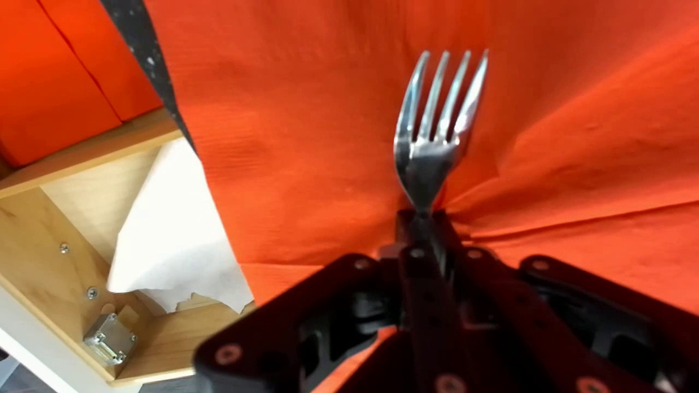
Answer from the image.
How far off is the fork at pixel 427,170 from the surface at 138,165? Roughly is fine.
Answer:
About 29 cm
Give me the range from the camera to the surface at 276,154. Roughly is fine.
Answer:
About 16 cm
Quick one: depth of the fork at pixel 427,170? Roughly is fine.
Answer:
About 16 cm
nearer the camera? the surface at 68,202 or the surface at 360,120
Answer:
The surface at 360,120
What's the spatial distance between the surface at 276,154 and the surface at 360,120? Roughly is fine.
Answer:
About 4 cm
